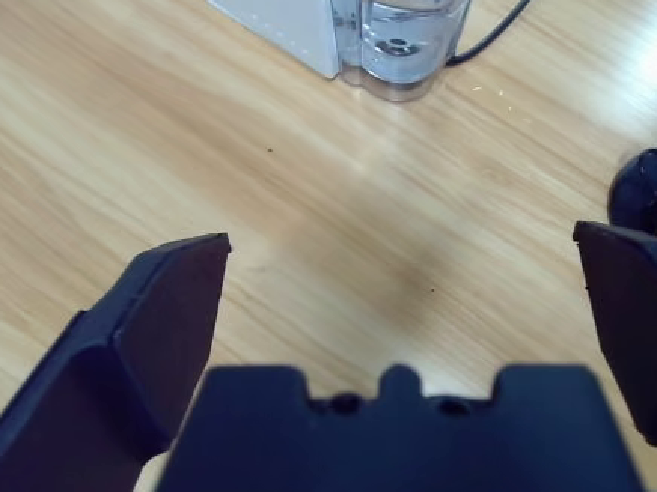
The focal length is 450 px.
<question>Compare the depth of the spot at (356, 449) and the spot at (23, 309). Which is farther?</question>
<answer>spot at (23, 309)</answer>
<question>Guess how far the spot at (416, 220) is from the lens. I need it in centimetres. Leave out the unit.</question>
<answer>32.8</answer>
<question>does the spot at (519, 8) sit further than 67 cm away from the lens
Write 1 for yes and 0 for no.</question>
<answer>0</answer>
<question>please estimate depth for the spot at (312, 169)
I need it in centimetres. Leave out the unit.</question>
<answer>34.5</answer>
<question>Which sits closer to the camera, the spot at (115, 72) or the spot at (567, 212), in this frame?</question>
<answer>spot at (567, 212)</answer>
